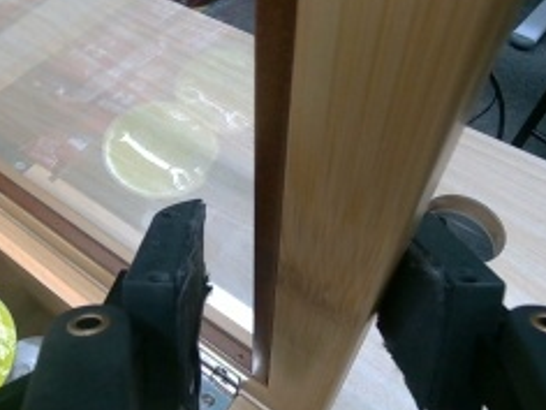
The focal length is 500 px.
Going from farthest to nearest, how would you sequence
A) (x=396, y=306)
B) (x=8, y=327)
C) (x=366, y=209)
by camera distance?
(x=8, y=327) > (x=396, y=306) > (x=366, y=209)

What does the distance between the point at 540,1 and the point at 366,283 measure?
6.175 ft

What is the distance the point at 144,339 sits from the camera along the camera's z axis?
7.1 cm

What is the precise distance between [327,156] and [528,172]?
31.8 cm

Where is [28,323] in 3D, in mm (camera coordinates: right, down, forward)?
(-108, 52, 215)

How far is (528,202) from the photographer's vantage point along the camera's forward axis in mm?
321

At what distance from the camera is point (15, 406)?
0.061 meters

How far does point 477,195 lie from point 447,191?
0.72 inches

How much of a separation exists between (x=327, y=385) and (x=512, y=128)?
1342 millimetres

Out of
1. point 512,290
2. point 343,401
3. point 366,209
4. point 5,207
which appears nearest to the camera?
point 366,209

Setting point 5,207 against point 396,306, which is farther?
point 5,207

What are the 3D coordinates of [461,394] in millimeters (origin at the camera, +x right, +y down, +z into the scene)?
(29, 29, 78)

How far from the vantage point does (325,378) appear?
0.112 meters

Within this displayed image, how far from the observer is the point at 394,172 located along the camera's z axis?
0.060 meters

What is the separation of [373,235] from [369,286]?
0.040ft

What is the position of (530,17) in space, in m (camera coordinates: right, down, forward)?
(0.765, -0.558, 1.536)

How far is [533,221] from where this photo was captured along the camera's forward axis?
31.3 centimetres

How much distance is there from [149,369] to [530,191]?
0.316 m

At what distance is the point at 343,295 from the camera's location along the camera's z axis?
8.3 centimetres

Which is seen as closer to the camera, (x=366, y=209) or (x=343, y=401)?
(x=366, y=209)

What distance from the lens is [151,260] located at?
7.4 cm

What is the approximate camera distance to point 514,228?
0.309m

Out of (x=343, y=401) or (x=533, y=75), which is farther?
(x=533, y=75)
